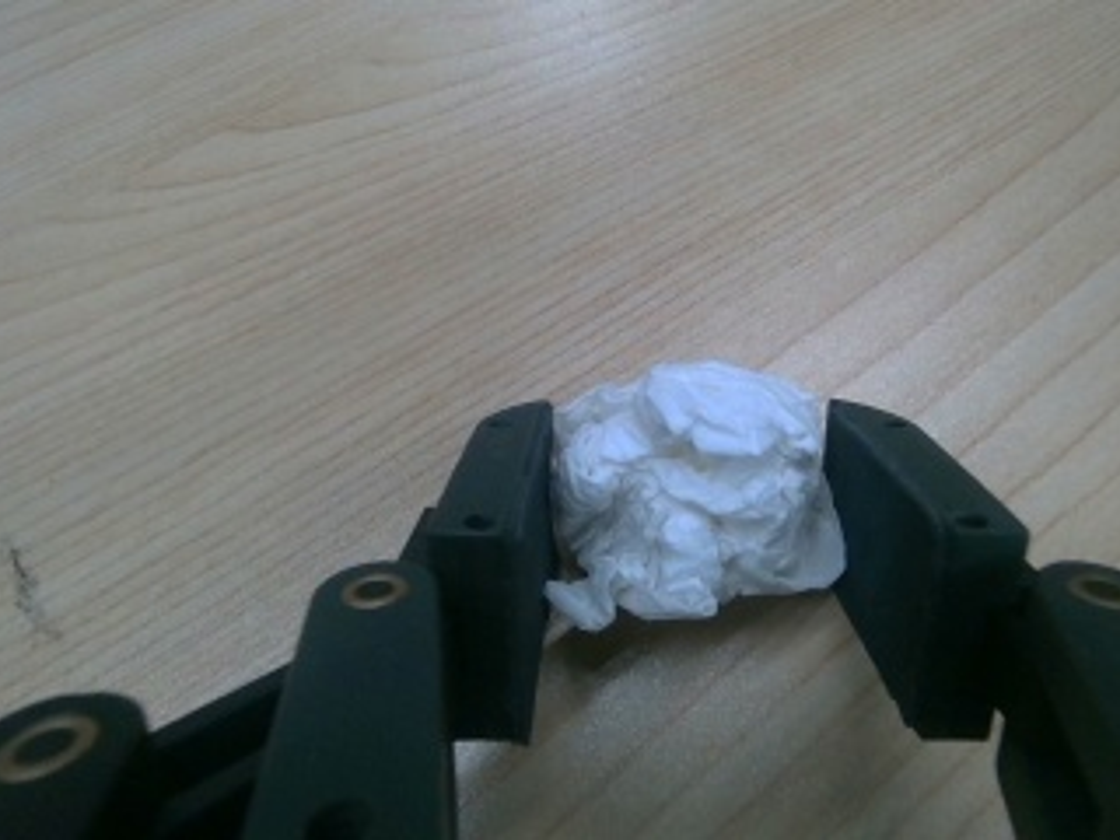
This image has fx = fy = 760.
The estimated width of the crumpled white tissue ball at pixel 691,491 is 3cm.
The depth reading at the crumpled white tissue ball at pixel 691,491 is 8cm.
